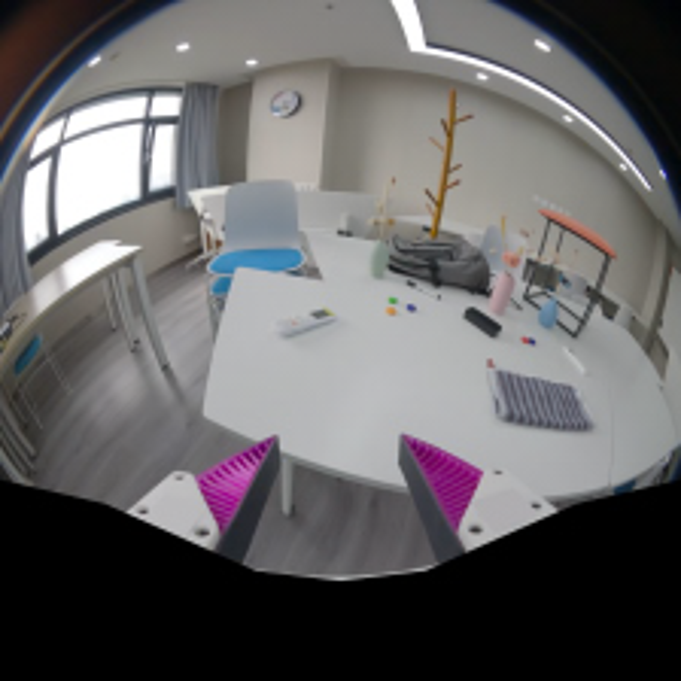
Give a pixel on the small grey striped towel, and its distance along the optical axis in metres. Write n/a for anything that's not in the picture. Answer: (542, 399), 0.499 m
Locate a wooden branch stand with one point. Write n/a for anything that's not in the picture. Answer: (448, 162)
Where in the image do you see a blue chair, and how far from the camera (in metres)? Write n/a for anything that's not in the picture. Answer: (259, 259), 1.180 m
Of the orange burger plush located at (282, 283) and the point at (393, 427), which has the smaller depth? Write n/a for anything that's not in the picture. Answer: n/a
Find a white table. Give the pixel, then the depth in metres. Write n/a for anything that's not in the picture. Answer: (366, 381), 0.531 m
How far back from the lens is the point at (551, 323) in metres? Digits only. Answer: 0.811
